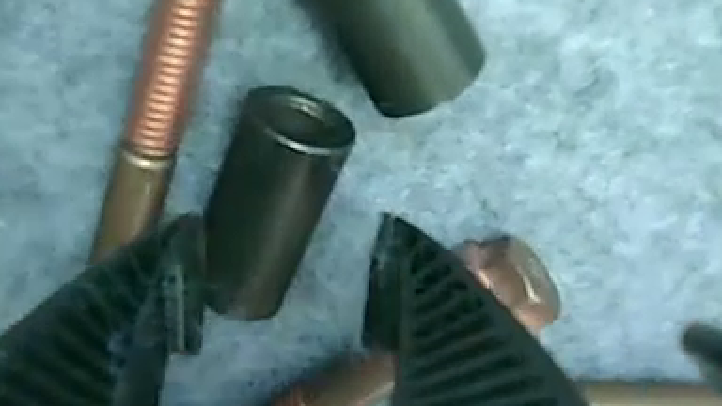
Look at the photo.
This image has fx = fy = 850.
From the camera's view, to reach the short dark metal sleeve at <277, 200>, which way must the copper threaded bolt at <151, 106> travel horizontally?

right

Which way, up or down in the image, would the short dark metal sleeve at <277, 200> have to slide to end up at the copper threaded bolt at <151, 106>?

up

Fingers open to 40 mm. Is the short dark metal sleeve at <277, 200> narrow enough for them?

Yes

